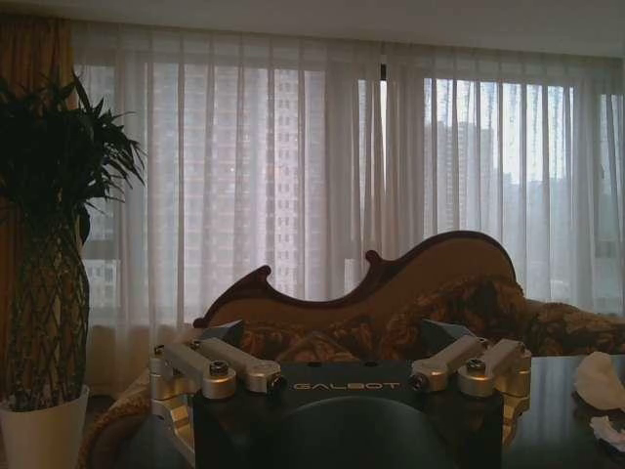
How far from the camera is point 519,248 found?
2.79 meters

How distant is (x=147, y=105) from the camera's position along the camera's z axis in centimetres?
246.0

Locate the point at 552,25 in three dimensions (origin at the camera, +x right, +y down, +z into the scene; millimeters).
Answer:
(1382, -1231, 2199)

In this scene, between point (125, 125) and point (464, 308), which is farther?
point (125, 125)

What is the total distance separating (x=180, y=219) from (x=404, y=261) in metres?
1.43

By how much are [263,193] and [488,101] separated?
1.77 meters

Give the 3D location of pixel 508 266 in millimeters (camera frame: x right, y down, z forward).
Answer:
(1065, 148, 2086)

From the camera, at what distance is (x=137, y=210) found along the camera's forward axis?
246.0 centimetres

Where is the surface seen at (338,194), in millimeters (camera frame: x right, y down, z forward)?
(172, -300, 2618)

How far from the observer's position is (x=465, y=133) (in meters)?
2.76

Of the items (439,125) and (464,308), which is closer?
(464,308)

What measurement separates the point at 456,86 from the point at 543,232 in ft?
4.08

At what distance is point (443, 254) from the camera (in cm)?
203.6

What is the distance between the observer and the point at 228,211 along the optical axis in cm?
251.8

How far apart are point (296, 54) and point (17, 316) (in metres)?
2.16

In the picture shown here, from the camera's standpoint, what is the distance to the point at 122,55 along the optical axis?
244.1 cm

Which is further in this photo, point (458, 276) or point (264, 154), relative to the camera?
point (264, 154)

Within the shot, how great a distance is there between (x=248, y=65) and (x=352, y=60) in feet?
2.31

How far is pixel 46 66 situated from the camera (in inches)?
88.48

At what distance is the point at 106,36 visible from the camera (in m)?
2.42

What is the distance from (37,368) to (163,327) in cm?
87.9
